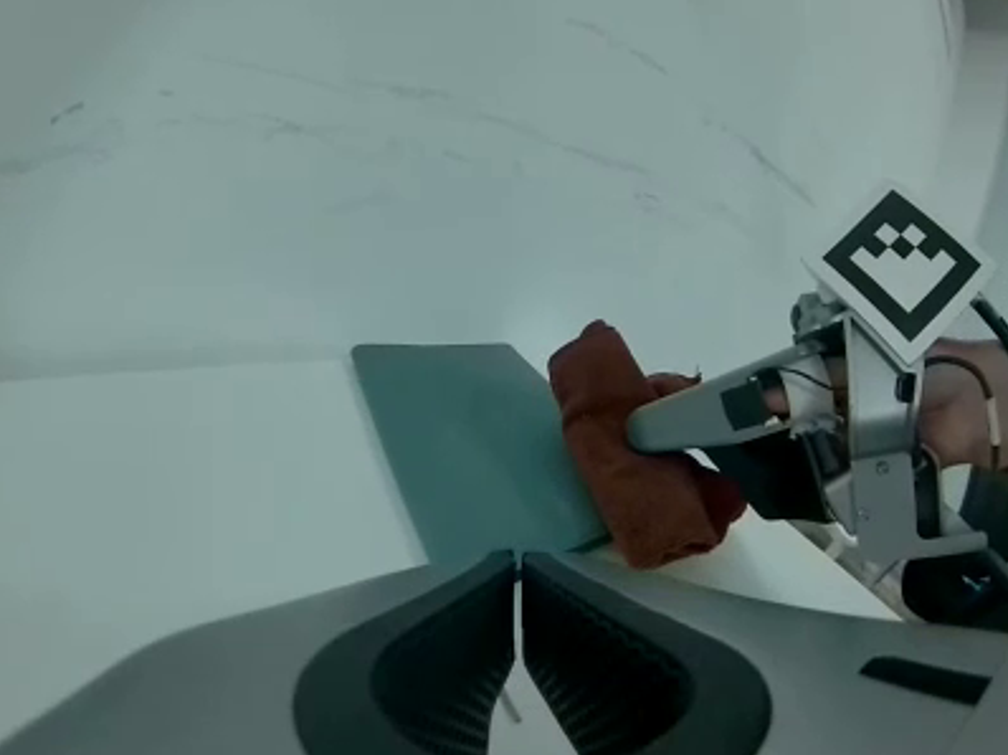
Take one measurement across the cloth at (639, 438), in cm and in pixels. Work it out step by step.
True size ≈ 14.5 cm
Edge pixels: (590, 323), (689, 556)
Size in pixels = √((689 - 590)² + (556 - 323)²) = 253 px
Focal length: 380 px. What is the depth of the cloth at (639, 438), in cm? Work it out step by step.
Depth = focal length · true size / size in pixels = 380 · 14.5 / 253 = 21.8 cm
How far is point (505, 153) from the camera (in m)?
0.29
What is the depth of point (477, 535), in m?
0.19
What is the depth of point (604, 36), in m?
0.27
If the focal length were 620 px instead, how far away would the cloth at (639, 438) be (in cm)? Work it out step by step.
Depth = focal length · true size / size in pixels = 620 · 14.5 / 253 = 35.5 cm
